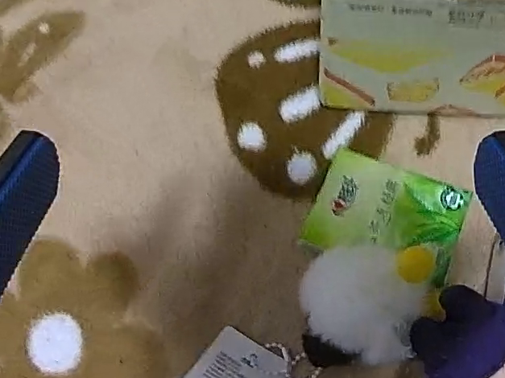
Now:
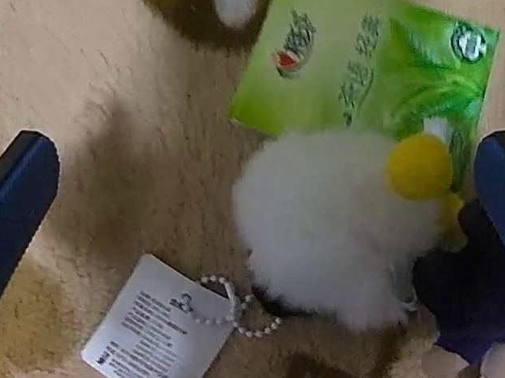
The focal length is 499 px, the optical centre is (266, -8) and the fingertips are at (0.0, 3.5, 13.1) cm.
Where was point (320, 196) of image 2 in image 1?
[355, 277]
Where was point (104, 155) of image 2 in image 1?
[205, 258]
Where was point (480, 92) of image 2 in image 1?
[457, 228]
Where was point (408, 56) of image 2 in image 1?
[413, 205]
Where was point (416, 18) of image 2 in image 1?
[420, 183]
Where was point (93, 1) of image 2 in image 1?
[200, 156]
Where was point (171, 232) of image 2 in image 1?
[246, 313]
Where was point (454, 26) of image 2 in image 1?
[443, 188]
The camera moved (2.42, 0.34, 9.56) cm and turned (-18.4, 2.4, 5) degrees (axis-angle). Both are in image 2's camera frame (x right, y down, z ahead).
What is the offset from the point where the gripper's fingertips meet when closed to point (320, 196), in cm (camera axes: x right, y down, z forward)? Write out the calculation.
In image 1: (355, 277)
Lens distortion: too large to triangulate
Estimated depth ≈ 10.9 cm
Right of the camera ≈ 1.3 cm
Down from the camera ≈ 4.8 cm
From the fingertips = (right, down, depth) − fingertips = (1.3, 4.8, 10.9) − (0.0, 3.5, 13.1) = (1.3, 1.3, -2.2) cm
Is that point where the fingertips would close? yes
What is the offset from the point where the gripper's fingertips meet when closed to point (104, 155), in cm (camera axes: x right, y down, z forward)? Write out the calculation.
In image 1: (205, 258)
Lens distortion: too large to triangulate
Estimated depth ≈ 16.5 cm
Right of the camera ≈ -5.8 cm
Down from the camera ≈ 5.8 cm
From the fingertips = (right, down, depth) − fingertips = (-5.8, 5.8, 16.5) − (0.0, 3.5, 13.1) = (-5.8, 2.3, 3.4) cm
Is that point where the fingertips would close? no
